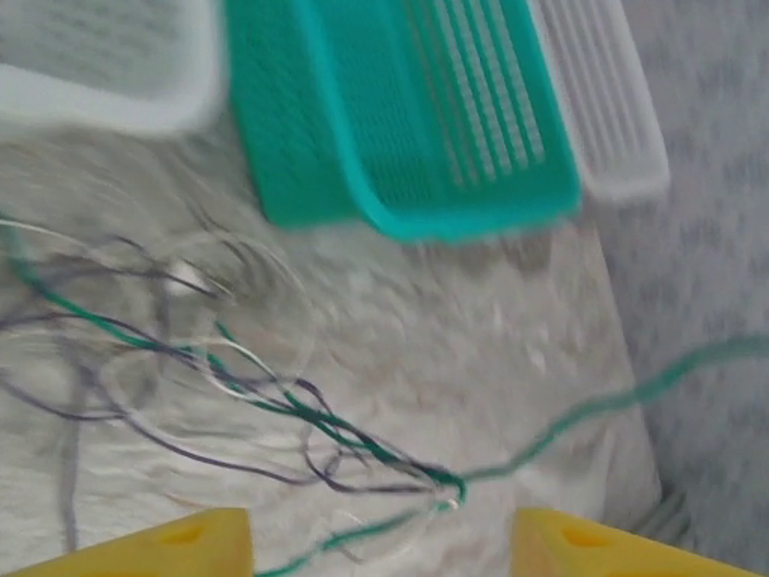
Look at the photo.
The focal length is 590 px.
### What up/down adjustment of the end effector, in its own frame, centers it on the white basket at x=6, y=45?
In the tool frame, the vertical correction needed to align with the white basket at x=6, y=45 is 69 mm up.

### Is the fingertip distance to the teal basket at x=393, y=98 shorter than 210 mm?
No

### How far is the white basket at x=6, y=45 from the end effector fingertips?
Distance from the claw tips to the white basket at x=6, y=45 is estimated at 285 mm.

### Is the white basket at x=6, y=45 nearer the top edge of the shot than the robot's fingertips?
Yes.

